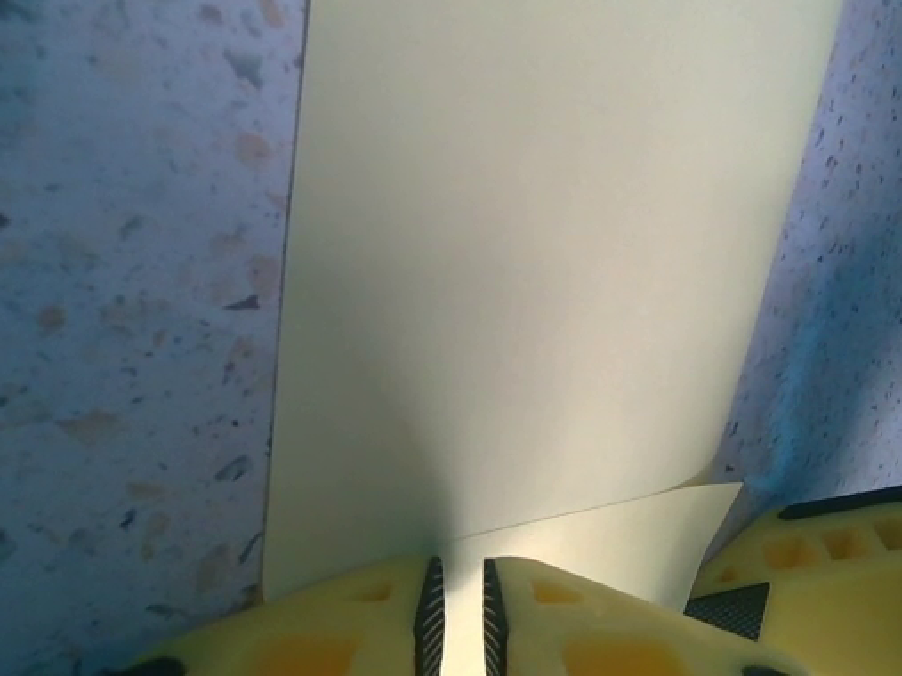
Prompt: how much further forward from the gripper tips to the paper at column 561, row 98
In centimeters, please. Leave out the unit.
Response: 2.0

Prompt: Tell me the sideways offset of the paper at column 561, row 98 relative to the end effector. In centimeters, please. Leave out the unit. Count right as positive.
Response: +1.2

